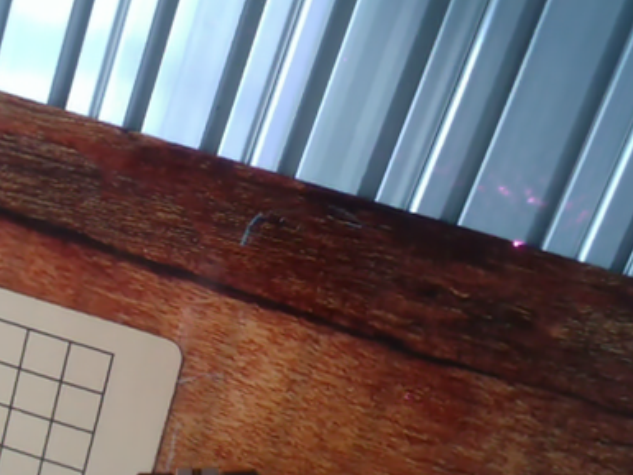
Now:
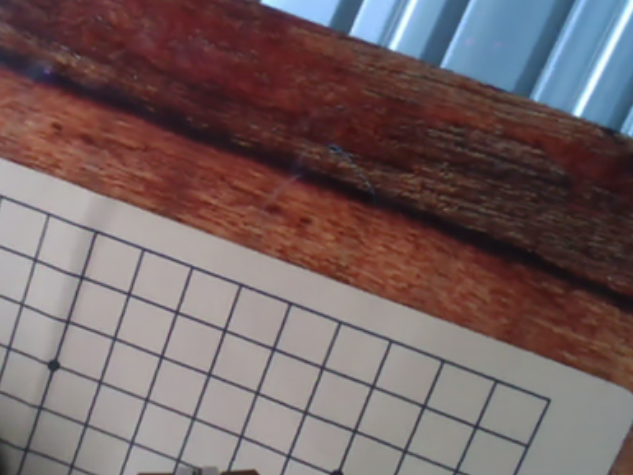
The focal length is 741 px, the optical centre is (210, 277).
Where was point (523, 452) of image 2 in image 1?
[100, 400]
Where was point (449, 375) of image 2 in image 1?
[34, 341]
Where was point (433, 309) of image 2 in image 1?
[15, 287]
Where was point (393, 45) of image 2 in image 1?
out of view
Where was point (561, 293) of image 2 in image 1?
[109, 265]
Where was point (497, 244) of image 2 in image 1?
[54, 228]
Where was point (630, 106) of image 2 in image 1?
[136, 108]
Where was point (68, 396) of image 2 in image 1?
out of view
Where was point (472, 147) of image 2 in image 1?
[23, 150]
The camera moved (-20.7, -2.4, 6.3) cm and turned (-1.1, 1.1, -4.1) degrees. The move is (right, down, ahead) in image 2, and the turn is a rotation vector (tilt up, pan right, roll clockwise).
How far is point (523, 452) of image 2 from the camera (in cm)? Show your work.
Match in image 1: (100, 400)
Lens distortion: small
Corrected for the turn = (100, 400) rotated by (1.1, -1.1, 4.1) degrees = (78, 377)
Shift in x = 78 - 523 = -445 px
Pixels from centre = 78 - 210 = -132 px
Depth = (focal length * move right - pixels from centre * move ahead) / shift = (741 * (-20.7) - (-132) * 6.3) / (-445) = (-15338.7 - (-831.6)) / (-445) = -14507.1 / (-445) = 32.6 cm
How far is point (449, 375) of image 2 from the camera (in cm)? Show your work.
Match in image 1: (34, 341)
Lens distortion: small
Corrected for the turn = (34, 341) rotated by (1.1, -1.1, 4.1) degrees = (16, 314)
Shift in x = 16 - 449 = -433 px
Pixels from centre = 16 - 210 = -194 px
Depth = (focal length * move right - pixels from centre * move ahead) / shift = (741 * (-20.7) - (-194) * 6.3) / (-433) = (-15338.7 - (-1222.2)) / (-433) = -14116.5 / (-433) = 32.6 cm
